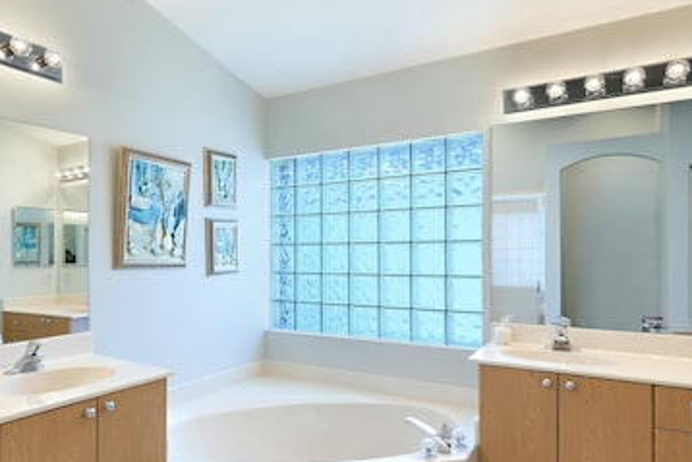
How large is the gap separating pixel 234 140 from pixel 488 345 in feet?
6.53

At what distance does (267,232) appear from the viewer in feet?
12.9

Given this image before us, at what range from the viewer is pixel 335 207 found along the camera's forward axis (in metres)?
3.84

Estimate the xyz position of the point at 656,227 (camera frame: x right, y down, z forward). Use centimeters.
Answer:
(146, -3, 289)

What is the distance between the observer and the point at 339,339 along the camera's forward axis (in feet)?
11.9

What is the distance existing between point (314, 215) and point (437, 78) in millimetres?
1262

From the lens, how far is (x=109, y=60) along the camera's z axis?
2501 millimetres

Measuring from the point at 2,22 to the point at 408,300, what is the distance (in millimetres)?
2793

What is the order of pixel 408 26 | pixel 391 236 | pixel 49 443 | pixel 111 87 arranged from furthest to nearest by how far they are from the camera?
pixel 391 236 → pixel 408 26 → pixel 111 87 → pixel 49 443

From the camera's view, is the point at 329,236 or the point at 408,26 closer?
the point at 408,26

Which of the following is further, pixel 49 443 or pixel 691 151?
pixel 691 151

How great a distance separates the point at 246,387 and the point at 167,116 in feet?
5.94

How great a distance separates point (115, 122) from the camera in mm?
2543

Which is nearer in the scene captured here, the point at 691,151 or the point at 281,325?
the point at 691,151

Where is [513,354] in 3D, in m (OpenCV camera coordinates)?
(0.77, 0.59, 2.77)

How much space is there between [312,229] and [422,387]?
1.31m

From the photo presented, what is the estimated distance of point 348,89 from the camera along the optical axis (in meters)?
3.62

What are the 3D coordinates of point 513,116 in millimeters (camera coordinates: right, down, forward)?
(898, -646, 3175)

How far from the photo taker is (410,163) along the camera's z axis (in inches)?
143

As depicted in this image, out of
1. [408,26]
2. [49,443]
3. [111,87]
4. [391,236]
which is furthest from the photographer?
[391,236]

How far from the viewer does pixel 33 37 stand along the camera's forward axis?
2100 mm

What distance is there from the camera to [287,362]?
3777mm

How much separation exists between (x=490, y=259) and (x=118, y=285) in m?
2.08
